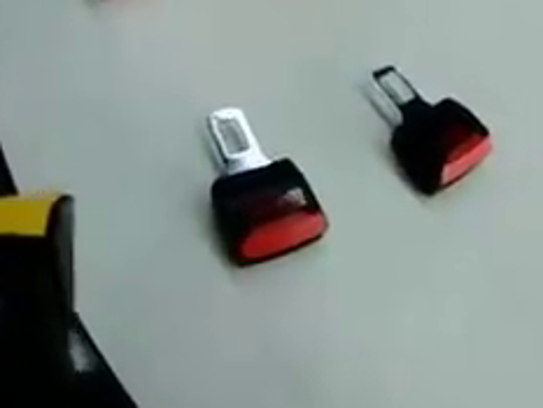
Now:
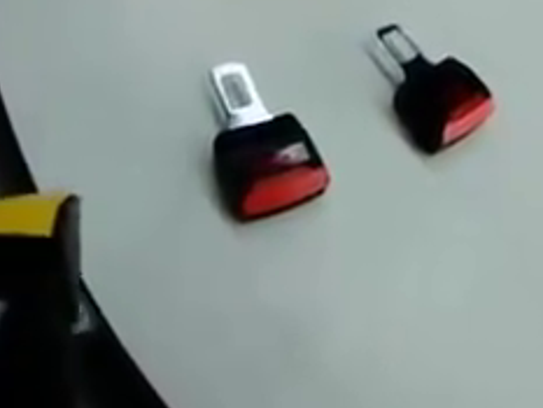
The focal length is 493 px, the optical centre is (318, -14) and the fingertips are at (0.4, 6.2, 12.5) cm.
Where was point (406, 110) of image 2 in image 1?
[404, 152]
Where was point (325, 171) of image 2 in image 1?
[323, 216]
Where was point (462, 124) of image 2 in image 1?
[460, 165]
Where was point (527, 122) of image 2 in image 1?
[526, 155]
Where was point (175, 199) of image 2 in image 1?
[174, 244]
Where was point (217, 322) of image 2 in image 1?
[217, 364]
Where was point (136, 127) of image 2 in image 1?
[133, 171]
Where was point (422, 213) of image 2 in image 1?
[422, 253]
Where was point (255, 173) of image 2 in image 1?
[253, 218]
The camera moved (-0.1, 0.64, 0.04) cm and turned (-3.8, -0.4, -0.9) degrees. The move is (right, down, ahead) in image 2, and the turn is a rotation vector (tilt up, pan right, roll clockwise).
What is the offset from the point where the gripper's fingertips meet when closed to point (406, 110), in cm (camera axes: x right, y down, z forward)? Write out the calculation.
In image 1: (404, 152)
Lens distortion: small
With the camera's turn undone = (404, 152) rotated by (3.8, 0.4, 0.9) degrees = (403, 118)
Disparity in y = 118 - 110 = 8 px, too small to triangulate
Estimated depth: about 28.1 cm
Right of the camera: about 5.2 cm
Down from the camera: about 7.3 cm
From the fingertips = (right, down, depth) - fingertips = (5.2, 7.3, 28.1) - (0.4, 6.2, 12.5) = (4.8, 1.1, 15.6) cm
Between the fingers? no
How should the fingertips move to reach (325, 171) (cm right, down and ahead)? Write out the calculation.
In image 1: (323, 216)
Lens distortion: too large to triangulate
Estimated depth: about 23.6 cm
Right of the camera: about 0.3 cm
Down from the camera: about 9.3 cm
From the fingertips = (right, down, depth) - fingertips = (0.3, 9.3, 23.6) - (0.4, 6.2, 12.5) = (-0.1, 3.1, 11.1) cm
Between the fingers? no
